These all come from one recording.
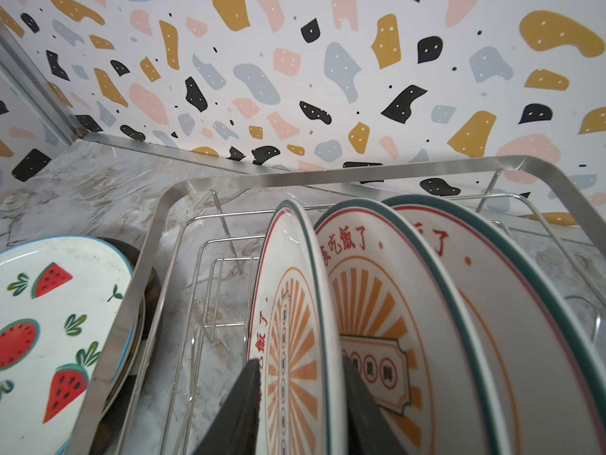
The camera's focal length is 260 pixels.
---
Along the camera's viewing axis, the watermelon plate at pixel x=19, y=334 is 8.6 in out.
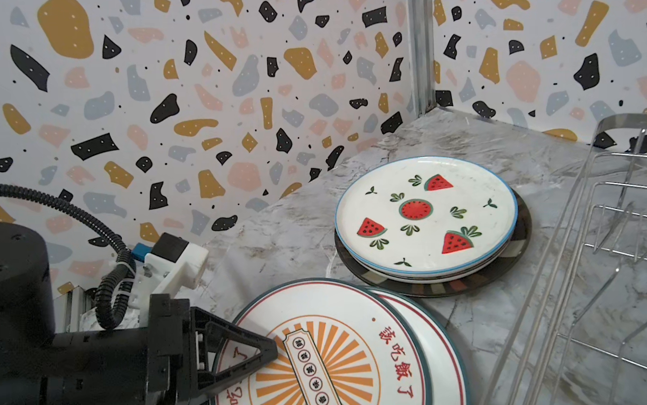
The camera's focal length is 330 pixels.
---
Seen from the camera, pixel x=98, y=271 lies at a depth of 21.1 in.
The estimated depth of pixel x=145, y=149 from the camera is 20.3 in.
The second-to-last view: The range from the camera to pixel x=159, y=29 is 11.5 in.
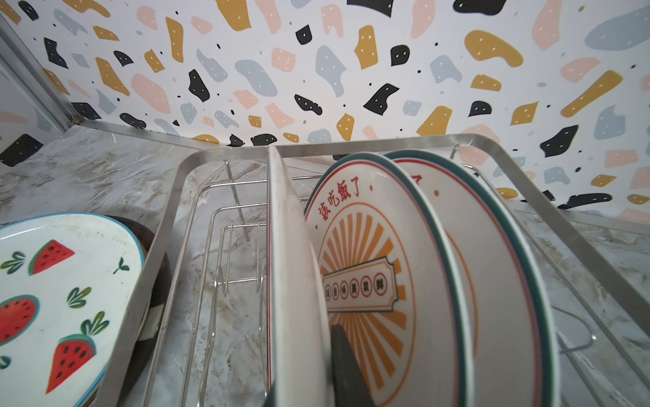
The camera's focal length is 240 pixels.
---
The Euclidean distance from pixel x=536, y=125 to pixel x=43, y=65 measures 29.0 in.
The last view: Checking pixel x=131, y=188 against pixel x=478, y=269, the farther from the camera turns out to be pixel x=131, y=188.
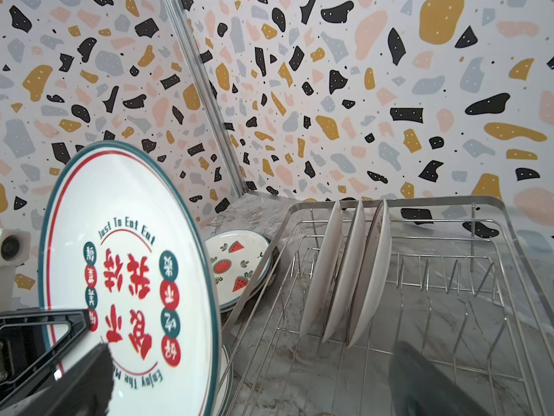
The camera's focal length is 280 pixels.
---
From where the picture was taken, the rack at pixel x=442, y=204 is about 17.1 in away.
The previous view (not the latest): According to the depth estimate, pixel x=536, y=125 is 11.8 in from the camera.
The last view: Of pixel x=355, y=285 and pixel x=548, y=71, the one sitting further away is pixel x=548, y=71.
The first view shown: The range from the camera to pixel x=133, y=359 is 8.2 in.
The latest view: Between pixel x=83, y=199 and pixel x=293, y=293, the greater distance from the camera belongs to pixel x=293, y=293.
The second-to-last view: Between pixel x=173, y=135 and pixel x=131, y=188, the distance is 5.6 in.
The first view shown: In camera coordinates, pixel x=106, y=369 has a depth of 5.1 in.
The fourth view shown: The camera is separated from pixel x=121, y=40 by 24.9 in.
